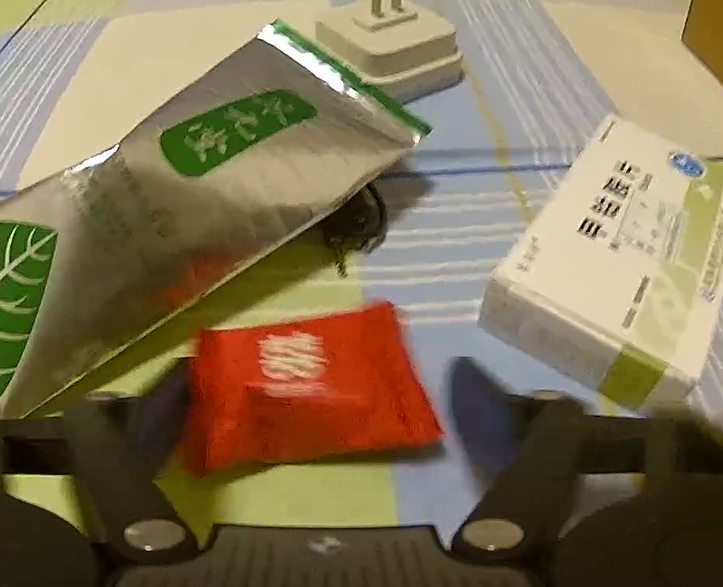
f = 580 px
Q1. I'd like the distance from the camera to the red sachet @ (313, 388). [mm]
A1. About 141 millimetres

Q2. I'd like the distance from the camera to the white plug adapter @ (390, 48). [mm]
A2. About 240 millimetres

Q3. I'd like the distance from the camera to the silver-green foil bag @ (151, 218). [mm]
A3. About 156 millimetres

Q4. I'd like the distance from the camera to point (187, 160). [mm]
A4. About 160 millimetres

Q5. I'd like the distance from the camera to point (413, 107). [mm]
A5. About 256 millimetres

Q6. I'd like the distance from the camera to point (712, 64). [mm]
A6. About 297 millimetres

